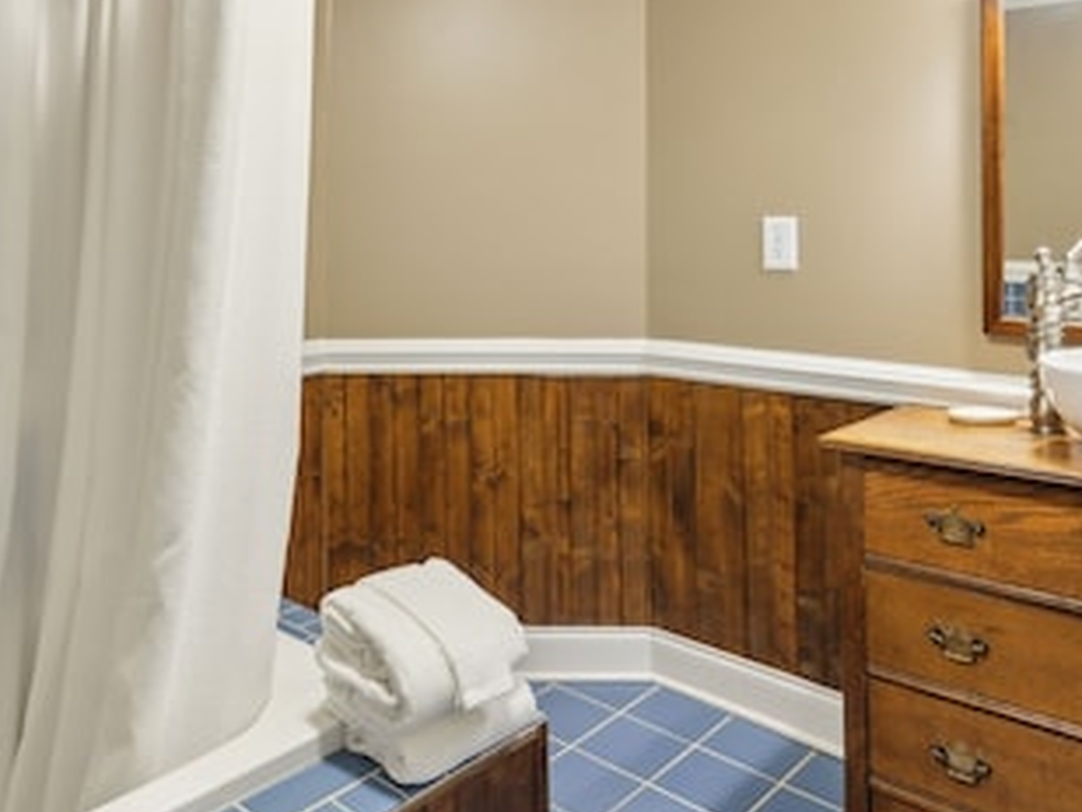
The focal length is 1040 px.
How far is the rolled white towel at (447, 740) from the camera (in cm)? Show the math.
Opposite edges: (341, 739), (541, 717)
Physical span ≈ 28.7 cm
Span in the image = √((541 - 341)² + (739 - 717)²) = 201 px
Distance from the camera = focal length × physical span / span in the image = 1040 × 28.7 / 201 = 148.5 cm
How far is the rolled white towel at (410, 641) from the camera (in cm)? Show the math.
Opposite edges: (318, 642), (526, 642)
Physical span ≈ 29.6 cm
Span in the image = 526 - 318 = 208 px
Distance from the camera = focal length × physical span / span in the image = 1040 × 29.6 / 208 = 148.0 cm
